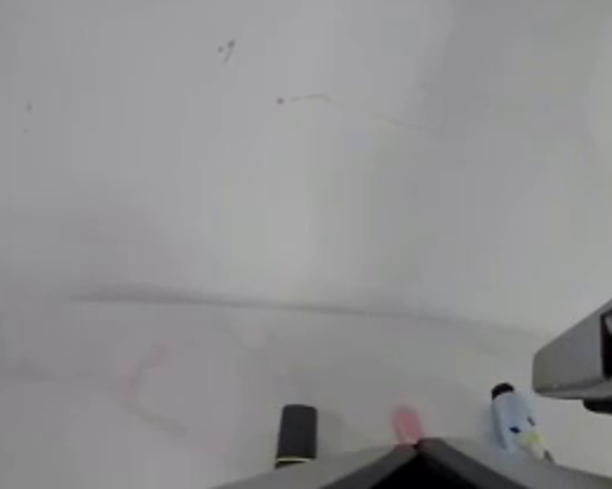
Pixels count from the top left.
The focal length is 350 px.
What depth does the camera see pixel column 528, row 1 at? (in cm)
23.2 centimetres
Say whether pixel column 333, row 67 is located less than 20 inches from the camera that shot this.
Yes
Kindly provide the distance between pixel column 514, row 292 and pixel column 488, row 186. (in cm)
11.1 centimetres
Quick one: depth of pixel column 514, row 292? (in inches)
12.1 inches
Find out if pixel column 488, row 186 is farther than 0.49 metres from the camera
No
